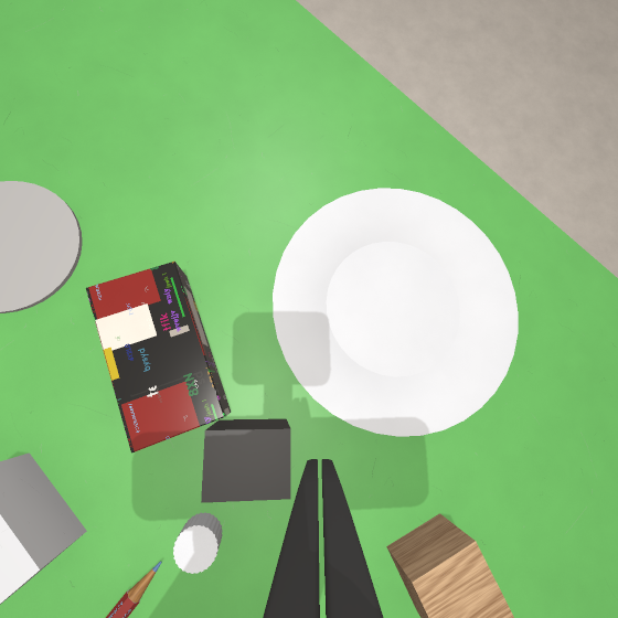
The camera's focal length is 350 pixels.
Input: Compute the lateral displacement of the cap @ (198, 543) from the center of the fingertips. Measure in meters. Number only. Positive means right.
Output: -0.071
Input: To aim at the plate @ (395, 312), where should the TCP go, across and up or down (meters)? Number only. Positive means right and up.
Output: [0.061, 0.010]
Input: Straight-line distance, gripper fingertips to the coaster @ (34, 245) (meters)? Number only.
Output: 0.268
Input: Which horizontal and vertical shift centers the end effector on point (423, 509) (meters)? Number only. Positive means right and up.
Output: [0.076, -0.123]
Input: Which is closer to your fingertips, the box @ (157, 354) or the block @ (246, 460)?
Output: block
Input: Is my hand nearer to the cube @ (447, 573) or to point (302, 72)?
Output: cube @ (447, 573)
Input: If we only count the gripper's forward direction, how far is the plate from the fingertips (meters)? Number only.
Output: 0.180
